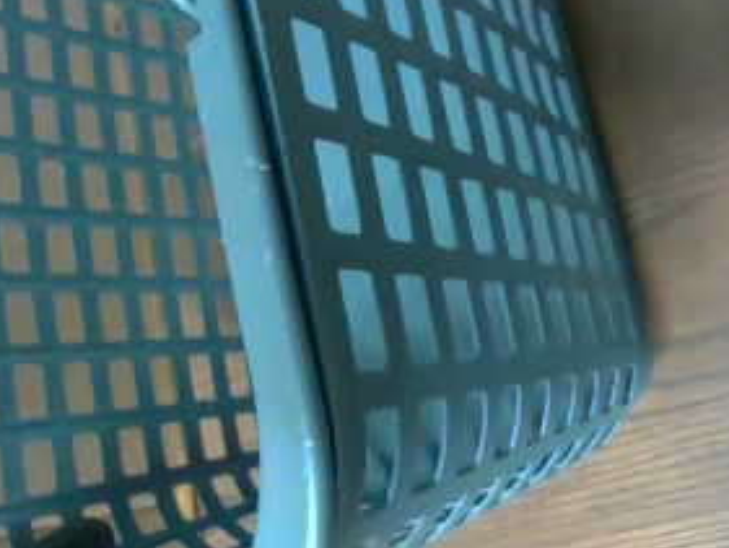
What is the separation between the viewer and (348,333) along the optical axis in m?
0.19

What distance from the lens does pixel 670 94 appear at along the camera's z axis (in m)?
0.40

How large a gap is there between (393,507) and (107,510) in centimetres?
21.1

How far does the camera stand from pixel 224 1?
0.635ft

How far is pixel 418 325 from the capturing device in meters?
0.21

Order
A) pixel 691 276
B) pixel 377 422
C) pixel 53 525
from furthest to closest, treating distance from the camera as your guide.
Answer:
1. pixel 691 276
2. pixel 53 525
3. pixel 377 422

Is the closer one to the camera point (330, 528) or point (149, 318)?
point (330, 528)

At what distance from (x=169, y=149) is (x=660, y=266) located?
0.26 metres

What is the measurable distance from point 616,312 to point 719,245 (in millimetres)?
70

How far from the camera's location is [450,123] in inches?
10.74

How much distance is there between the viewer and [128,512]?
36.6cm

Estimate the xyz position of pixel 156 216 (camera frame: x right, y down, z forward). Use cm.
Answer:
(-9.8, -2.8, 43.3)

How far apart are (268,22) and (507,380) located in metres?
0.12

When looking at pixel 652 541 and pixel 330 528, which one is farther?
pixel 652 541

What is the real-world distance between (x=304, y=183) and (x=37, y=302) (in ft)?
0.72

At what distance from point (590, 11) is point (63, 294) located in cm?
28.6

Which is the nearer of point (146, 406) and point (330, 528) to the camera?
point (330, 528)

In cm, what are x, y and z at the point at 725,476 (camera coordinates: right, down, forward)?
(16.7, 9.5, 37.1)

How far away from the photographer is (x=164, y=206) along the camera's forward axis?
44.1 centimetres

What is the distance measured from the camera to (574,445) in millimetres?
306

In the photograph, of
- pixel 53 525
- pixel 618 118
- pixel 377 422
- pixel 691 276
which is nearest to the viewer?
pixel 377 422

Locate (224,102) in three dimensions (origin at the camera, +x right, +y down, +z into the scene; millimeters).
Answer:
(-29, -36, 186)

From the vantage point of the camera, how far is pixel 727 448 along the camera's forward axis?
1.218ft
